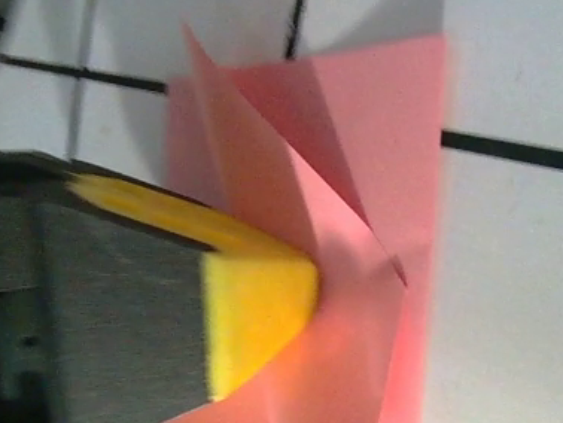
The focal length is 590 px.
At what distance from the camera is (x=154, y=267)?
118 millimetres

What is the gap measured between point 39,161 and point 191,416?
0.09 metres

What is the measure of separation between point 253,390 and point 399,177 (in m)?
0.07

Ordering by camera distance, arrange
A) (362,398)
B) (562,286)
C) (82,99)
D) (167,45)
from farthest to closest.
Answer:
(82,99) > (167,45) > (362,398) > (562,286)

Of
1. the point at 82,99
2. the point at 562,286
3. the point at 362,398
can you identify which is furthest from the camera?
the point at 82,99

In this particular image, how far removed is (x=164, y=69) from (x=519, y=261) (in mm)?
128

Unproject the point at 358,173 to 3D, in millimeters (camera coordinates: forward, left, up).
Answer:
(147, -19, 9)

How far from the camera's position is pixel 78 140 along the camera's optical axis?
22.7 cm

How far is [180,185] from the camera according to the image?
0.19m

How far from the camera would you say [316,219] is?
152 millimetres

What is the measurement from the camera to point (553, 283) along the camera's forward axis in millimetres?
117

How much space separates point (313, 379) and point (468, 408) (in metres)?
0.04

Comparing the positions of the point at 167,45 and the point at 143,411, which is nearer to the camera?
the point at 143,411

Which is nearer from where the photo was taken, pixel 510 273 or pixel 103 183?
pixel 510 273

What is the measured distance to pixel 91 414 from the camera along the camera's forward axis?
0.12 metres

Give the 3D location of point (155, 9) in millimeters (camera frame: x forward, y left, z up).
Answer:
(199, 41, 65)

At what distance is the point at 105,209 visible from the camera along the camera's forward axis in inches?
4.81

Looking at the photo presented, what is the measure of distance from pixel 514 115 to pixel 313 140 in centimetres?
5.2

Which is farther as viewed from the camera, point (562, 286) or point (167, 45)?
point (167, 45)

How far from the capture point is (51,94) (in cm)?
24.0

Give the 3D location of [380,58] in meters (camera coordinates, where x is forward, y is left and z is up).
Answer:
(0.145, -0.024, 0.036)

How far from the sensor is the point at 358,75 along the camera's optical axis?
0.15 metres
